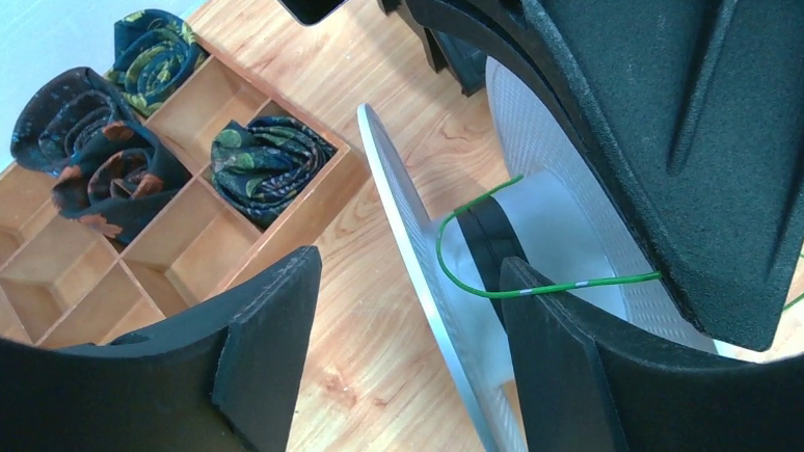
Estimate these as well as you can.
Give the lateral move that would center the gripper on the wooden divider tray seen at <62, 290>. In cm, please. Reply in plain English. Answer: 31 cm to the left to line up with the wooden divider tray seen at <62, 290>.
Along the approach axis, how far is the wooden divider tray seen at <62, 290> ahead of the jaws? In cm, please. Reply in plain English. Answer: That'd be 11 cm.
